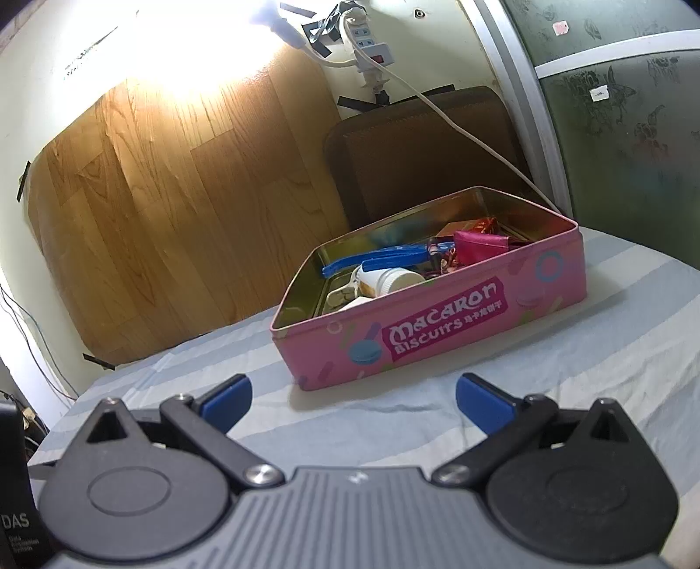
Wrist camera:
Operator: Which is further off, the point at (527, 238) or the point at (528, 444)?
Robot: the point at (527, 238)
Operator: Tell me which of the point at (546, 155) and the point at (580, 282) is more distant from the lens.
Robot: the point at (546, 155)
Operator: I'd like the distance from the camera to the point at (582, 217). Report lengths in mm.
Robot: 473mm
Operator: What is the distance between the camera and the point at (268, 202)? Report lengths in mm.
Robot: 522mm
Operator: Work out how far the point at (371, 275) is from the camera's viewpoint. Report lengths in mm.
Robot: 362mm
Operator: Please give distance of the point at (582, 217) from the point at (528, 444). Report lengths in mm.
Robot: 574mm
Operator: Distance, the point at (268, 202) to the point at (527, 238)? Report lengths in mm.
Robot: 409mm
